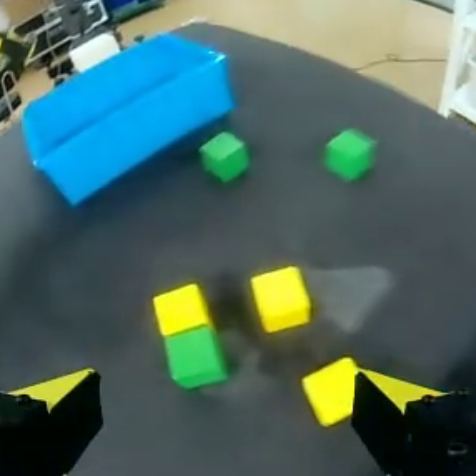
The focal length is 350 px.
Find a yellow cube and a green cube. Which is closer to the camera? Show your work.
Yellow cube: at (282, 297), depth ~ 22.0 cm
Green cube: at (352, 148), depth ~ 28.6 cm
Depths: 22.0 < 28.6
Closer to the camera: yellow cube
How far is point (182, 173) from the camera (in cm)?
34.4
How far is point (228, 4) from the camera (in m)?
2.634
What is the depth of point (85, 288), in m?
0.289
